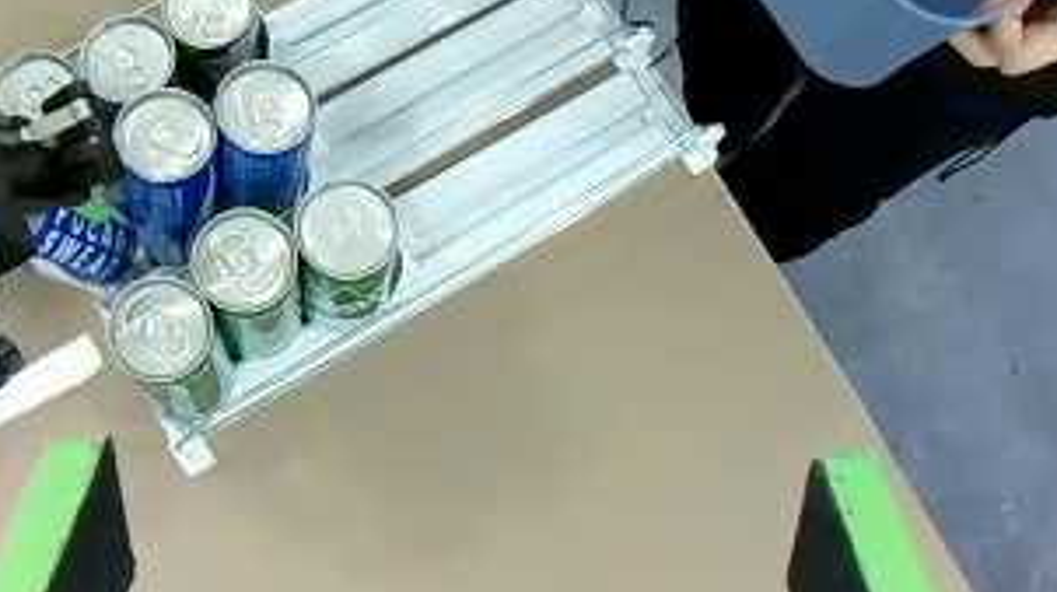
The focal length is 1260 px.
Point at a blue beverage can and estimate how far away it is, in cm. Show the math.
Pixel: (166, 131)
Edges: (124, 176), (211, 176)
Span in the image = 211 - 124 = 87 px
Physical span: about 4.4 cm
Depth = focal length * physical span / span in the image = 1260 * 4.4 / 87 = 63.7 cm
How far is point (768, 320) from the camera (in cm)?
75.4
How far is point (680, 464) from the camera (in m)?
0.719
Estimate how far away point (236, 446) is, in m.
0.704
